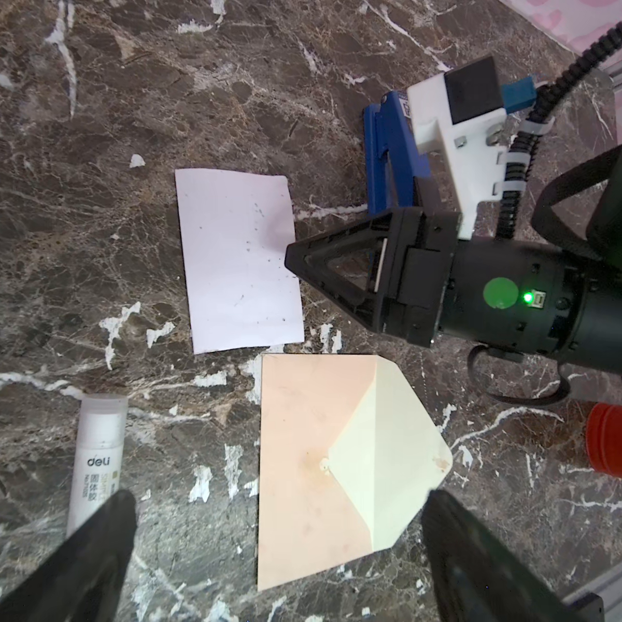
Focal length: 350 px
How deep is the white glue stick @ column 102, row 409 relative to the fingertips, in the gripper's pointing direction? Report lengths in millimeters.
95 millimetres.

Must the end effector translate rightward to align with the white glue stick? Yes or no?
No.

